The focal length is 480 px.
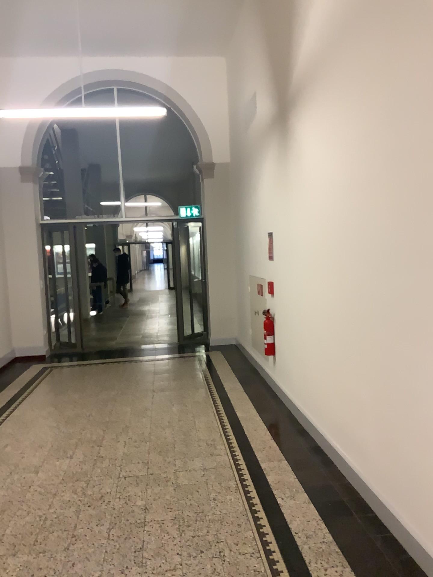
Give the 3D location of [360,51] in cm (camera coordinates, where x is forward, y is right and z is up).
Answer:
(271, 81, 129)

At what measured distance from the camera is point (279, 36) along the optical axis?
4.38 meters

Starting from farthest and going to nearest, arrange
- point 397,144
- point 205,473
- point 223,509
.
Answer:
point 205,473 → point 223,509 → point 397,144

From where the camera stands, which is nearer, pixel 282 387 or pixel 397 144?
pixel 397 144

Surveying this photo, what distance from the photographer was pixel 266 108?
4902mm

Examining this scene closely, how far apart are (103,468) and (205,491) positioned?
84cm

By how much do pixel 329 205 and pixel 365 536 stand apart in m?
2.05

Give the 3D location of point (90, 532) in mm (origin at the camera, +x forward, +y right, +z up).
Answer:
(2727, -708, -1411)

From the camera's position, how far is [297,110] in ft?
13.0

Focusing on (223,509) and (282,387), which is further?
(282,387)

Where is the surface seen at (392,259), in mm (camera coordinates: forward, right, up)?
(2471, 905, 118)

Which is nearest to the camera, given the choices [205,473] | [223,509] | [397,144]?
[397,144]

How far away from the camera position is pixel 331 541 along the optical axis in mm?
2545

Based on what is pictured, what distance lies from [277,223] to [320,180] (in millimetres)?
1259

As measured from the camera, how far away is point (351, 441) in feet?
10.3

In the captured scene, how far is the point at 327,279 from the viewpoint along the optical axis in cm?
352

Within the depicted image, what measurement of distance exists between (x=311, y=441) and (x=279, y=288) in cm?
156

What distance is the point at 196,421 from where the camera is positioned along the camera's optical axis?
4.38m

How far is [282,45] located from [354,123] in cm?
191

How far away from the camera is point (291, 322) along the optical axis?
4.52 m

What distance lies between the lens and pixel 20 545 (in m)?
2.63

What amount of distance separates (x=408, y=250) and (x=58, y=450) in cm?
306
